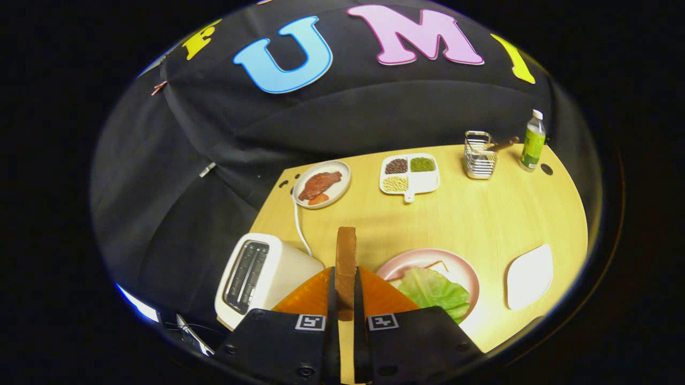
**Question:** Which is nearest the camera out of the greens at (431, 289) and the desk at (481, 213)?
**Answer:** The greens.

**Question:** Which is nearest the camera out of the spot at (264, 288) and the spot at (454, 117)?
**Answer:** The spot at (264, 288).

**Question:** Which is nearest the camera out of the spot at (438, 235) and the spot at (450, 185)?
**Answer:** The spot at (438, 235).

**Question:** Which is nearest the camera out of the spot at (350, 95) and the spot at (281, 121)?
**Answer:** The spot at (350, 95).

